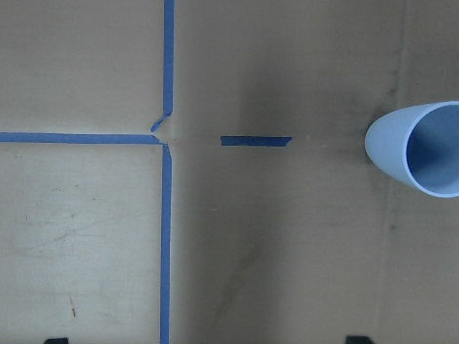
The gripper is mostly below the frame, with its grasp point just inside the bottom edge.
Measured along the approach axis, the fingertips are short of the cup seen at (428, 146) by 29.8 cm.
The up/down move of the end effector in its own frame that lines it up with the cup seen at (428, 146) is 6.0 cm up.
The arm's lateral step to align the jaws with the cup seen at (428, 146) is 24.2 cm to the right.
